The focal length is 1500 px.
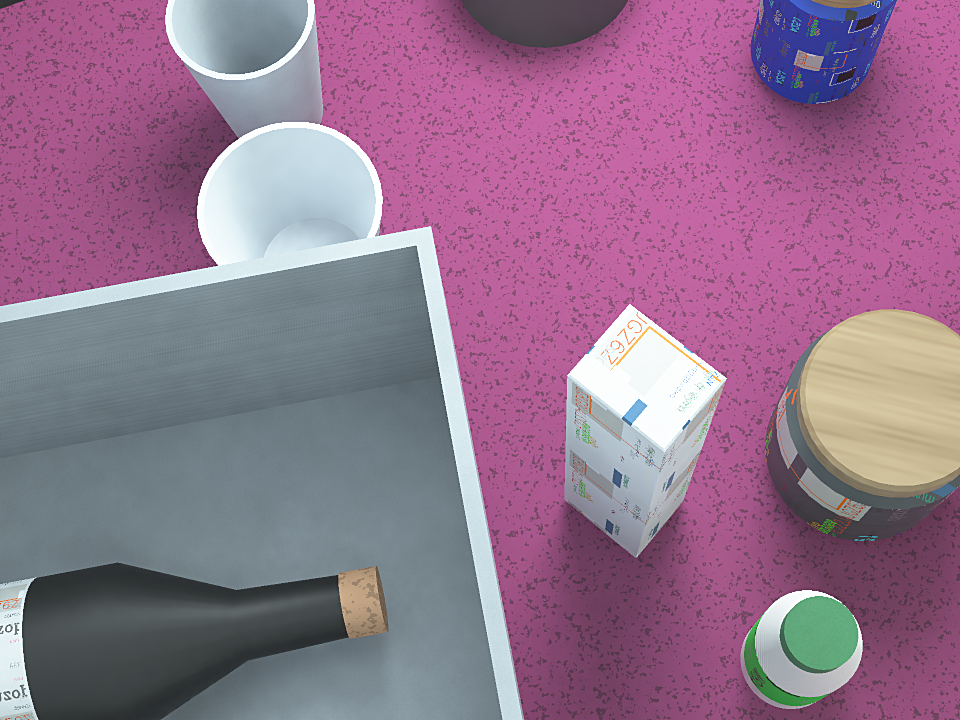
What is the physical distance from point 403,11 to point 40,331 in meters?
0.310

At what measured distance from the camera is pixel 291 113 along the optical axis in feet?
2.462

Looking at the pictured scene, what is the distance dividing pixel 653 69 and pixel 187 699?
40.1 centimetres

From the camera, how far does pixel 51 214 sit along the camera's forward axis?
0.789 meters

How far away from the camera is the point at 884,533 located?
2.275 ft

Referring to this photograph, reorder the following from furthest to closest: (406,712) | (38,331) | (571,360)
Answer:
(571,360) > (406,712) > (38,331)

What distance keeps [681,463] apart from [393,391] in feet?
0.631

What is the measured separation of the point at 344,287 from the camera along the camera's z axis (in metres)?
0.616

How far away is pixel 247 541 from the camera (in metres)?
0.725

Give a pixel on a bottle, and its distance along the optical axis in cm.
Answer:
[801, 650], 60.9 cm

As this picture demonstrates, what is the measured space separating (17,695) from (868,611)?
1.264 ft

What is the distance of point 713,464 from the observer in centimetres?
72.9

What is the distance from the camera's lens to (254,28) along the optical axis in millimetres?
769

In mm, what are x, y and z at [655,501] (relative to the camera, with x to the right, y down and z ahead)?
(72, 58, 615)

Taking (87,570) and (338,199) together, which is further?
(338,199)

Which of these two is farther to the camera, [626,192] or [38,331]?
[626,192]

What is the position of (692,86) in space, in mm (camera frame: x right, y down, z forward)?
(113, -145, 794)

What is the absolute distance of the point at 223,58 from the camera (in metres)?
0.772
